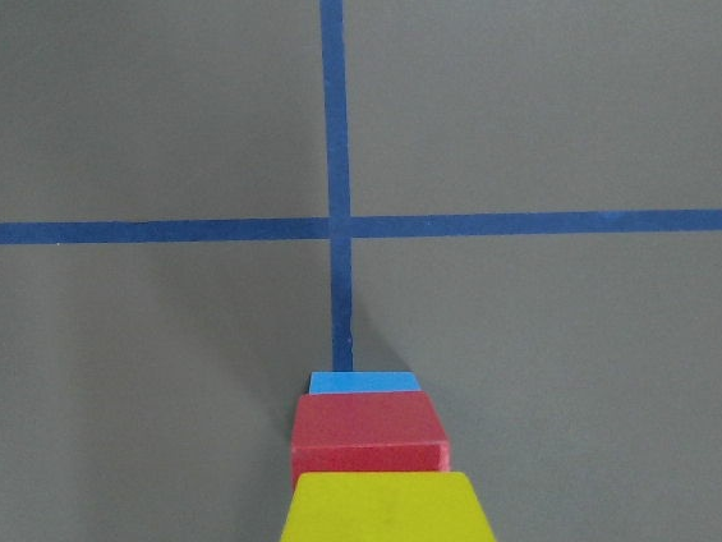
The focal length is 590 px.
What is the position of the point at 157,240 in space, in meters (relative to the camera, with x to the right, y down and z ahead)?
(-0.095, -0.014, 0.275)

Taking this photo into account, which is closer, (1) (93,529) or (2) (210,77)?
(2) (210,77)

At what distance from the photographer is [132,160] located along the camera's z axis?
26.9cm

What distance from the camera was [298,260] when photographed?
279 mm

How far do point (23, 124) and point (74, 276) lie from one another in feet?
0.24

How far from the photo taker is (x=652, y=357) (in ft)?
0.95

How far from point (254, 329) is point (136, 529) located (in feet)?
0.39

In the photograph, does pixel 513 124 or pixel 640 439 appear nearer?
pixel 513 124

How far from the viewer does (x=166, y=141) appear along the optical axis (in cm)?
26.9

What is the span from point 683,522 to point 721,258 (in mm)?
134

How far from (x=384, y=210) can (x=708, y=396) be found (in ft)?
0.60

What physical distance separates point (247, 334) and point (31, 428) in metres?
0.12

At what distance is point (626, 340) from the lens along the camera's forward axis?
290mm

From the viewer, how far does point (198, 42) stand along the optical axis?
263 mm

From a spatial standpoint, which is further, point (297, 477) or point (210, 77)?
point (210, 77)

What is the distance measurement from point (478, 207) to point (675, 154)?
3.70 inches

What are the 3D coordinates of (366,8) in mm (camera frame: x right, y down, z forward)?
(2, -117, 264)

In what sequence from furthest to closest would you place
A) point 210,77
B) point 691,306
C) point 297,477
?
point 691,306 > point 210,77 > point 297,477

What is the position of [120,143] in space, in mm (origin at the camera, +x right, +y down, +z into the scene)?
(-110, -58, 268)

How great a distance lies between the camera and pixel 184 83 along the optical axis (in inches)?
10.46

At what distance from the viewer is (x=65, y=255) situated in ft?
0.90

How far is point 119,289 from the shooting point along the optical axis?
27.7cm

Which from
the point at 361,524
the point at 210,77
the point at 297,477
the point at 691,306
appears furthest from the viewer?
the point at 691,306
